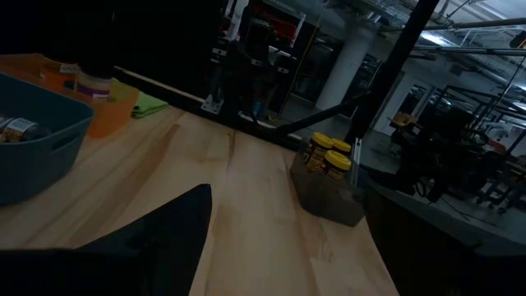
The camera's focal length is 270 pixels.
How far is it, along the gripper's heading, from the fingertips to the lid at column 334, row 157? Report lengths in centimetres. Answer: 35.5
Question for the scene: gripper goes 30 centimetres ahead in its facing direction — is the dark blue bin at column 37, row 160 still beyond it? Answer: No
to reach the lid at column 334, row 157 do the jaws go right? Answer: Yes
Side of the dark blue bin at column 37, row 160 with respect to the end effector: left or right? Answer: left
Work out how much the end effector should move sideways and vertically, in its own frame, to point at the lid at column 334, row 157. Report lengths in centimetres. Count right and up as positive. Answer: (11.6, -12.1)
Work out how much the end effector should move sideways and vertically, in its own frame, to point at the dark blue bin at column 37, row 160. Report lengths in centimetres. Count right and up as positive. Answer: (-23.5, -4.3)
